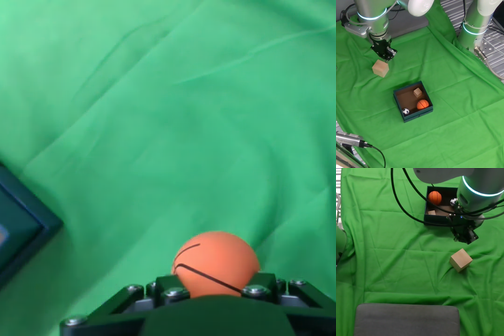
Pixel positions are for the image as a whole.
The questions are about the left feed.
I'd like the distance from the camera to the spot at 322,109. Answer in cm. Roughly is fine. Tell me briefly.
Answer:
Close to 33 cm.
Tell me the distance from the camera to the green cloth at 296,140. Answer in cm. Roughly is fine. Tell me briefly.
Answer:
Looks like 33 cm.
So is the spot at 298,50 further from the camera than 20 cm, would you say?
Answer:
yes
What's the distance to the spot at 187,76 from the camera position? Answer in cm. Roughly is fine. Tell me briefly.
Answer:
I'd estimate 35 cm.
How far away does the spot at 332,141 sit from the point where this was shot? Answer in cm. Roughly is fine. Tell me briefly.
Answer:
Its depth is about 33 cm.
